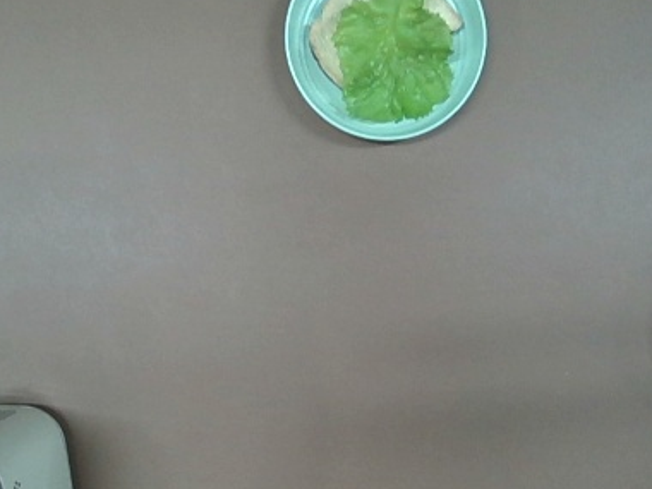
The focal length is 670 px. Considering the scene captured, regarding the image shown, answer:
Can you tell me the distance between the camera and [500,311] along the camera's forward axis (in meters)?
0.705

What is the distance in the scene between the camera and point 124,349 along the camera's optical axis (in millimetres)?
673

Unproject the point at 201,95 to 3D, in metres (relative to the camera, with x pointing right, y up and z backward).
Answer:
(-0.127, 0.150, -0.689)

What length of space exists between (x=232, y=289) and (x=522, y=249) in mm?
305

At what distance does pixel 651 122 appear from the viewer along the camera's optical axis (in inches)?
28.52

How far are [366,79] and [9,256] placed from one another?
1.316 feet

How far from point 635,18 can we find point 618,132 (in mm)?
118

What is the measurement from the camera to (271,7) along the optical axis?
27.47 inches

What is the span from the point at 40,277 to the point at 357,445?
1.225 feet

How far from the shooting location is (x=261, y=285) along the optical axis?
68.6 cm

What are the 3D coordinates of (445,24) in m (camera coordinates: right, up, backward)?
(0.113, 0.209, -0.669)

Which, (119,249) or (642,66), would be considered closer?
(119,249)

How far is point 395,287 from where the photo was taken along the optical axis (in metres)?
0.697

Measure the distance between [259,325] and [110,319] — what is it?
15.4 centimetres

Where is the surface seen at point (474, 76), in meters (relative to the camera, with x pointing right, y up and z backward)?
(0.147, 0.165, -0.689)

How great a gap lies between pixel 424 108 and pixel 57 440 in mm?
493

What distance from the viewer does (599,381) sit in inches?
27.99

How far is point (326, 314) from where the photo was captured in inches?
27.17

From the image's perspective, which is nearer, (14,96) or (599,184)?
(14,96)

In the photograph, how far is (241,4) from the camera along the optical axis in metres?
0.695
